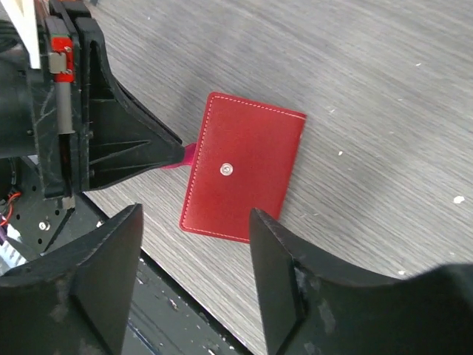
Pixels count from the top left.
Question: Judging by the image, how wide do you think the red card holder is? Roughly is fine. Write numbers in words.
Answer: seventy-three millimetres

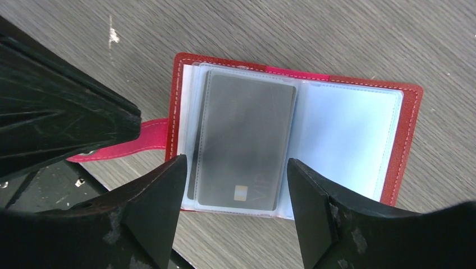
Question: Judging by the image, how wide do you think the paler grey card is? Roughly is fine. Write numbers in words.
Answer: fifty-eight millimetres

